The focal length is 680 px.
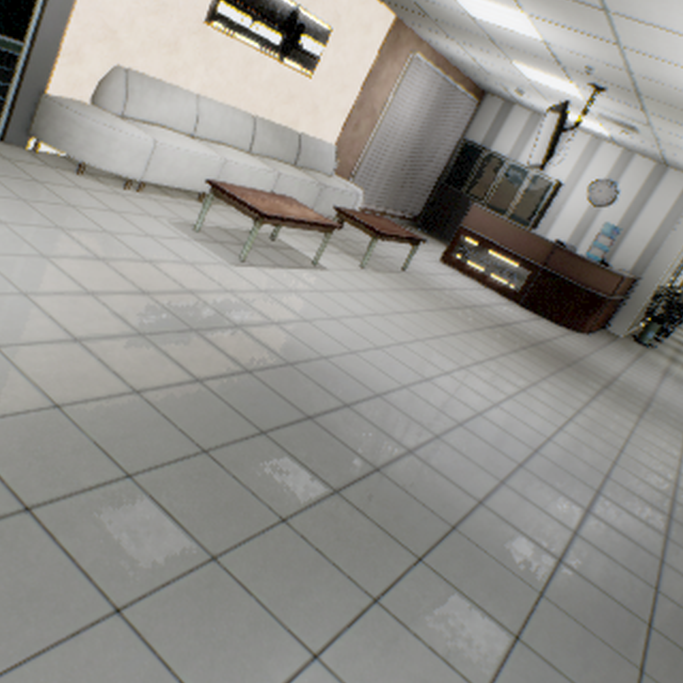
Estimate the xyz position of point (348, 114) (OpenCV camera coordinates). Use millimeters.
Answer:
(69, -3800, 11276)

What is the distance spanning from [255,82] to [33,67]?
3.42 m

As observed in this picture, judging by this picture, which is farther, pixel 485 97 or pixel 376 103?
pixel 485 97

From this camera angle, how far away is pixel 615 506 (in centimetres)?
524

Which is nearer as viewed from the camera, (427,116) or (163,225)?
(163,225)

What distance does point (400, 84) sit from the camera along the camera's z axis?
471 inches

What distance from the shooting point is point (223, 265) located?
607 centimetres

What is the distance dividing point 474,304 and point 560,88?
358cm

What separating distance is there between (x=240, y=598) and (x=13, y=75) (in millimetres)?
5779

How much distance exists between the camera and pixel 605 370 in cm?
1024

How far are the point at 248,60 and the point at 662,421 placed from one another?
6.80 metres

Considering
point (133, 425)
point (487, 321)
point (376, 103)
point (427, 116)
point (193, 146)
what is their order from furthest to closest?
point (427, 116)
point (376, 103)
point (487, 321)
point (193, 146)
point (133, 425)

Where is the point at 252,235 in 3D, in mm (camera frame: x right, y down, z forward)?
(-867, -1014, 6375)

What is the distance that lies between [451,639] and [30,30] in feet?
20.2

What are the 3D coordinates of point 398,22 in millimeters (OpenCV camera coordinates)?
(854, -5152, 10941)

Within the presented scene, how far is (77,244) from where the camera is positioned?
4.82 meters

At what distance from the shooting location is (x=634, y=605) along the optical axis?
3.97 metres

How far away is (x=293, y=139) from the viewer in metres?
10.0

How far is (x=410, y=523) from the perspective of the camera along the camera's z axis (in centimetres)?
355

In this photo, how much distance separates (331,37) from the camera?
9.77 m

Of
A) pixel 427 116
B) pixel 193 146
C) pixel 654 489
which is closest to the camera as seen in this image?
pixel 654 489

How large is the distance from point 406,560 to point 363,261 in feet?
19.6

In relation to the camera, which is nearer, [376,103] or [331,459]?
[331,459]
